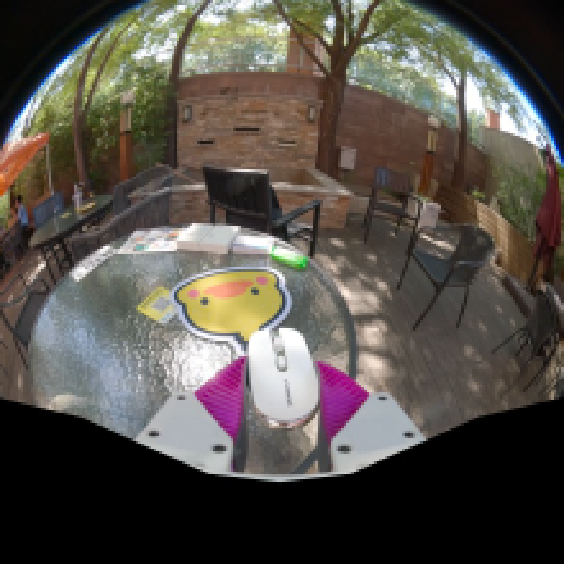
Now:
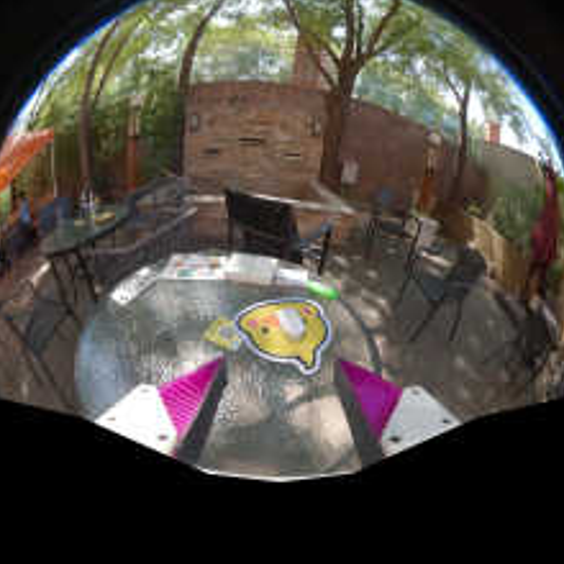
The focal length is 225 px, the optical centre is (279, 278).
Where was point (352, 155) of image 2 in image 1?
[349, 140]
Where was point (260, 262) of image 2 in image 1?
[219, 230]
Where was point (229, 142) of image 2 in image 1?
[222, 132]
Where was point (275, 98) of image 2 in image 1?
[268, 87]
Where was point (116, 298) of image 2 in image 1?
[73, 275]
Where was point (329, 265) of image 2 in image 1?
[324, 247]
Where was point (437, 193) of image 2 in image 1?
[438, 178]
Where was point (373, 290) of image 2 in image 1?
[372, 274]
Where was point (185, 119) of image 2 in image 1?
[178, 112]
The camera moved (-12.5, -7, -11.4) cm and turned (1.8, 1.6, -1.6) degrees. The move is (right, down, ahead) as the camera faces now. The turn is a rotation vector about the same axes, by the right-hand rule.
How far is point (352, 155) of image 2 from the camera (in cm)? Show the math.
Same point in image 1: (349, 140)
Lens distortion: too large to triangulate
Estimated depth ≈ 388.6 cm
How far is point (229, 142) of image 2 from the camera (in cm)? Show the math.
Same point in image 1: (222, 132)
Lens distortion: too large to triangulate
Estimated depth ≈ 341.6 cm
